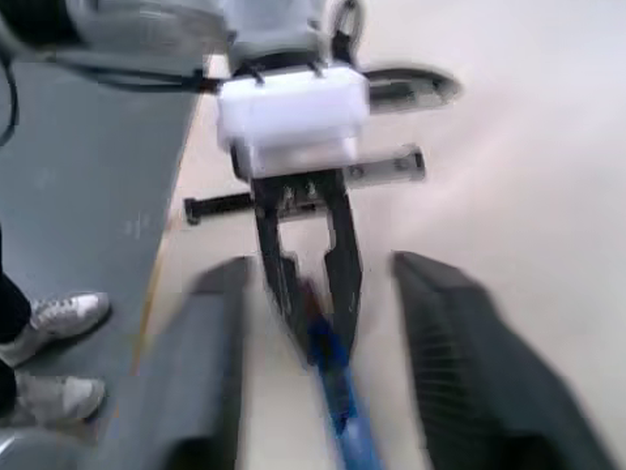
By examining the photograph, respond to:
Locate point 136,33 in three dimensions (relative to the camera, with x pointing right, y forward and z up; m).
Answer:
(-0.082, 0.235, 0.094)

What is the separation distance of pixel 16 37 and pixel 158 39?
0.251 feet

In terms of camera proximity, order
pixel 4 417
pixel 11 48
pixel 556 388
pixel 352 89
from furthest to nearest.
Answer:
1. pixel 4 417
2. pixel 11 48
3. pixel 352 89
4. pixel 556 388

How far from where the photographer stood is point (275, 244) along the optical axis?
20.8cm

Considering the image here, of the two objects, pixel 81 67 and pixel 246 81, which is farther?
pixel 81 67

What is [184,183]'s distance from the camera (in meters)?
0.310

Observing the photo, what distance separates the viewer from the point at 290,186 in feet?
0.653

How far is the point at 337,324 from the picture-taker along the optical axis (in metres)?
0.211

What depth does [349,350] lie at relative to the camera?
0.209m

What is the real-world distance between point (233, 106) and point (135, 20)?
0.292 ft

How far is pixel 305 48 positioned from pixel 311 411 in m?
0.146

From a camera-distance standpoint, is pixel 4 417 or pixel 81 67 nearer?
pixel 81 67

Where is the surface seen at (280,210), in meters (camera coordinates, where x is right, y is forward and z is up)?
(-0.013, 0.210, 0.010)

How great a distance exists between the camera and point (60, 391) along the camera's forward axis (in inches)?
36.56

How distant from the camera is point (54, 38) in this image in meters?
0.249

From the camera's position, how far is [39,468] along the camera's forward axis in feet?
1.056

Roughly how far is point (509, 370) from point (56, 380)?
104.4 centimetres

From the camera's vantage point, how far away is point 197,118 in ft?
1.227

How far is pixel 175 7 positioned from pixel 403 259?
7.01 inches

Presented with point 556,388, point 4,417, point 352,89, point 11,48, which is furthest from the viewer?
point 4,417

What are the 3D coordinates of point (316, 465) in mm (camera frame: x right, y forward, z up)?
(1, 191, -85)

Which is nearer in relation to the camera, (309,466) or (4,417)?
(309,466)

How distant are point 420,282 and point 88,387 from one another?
0.992m
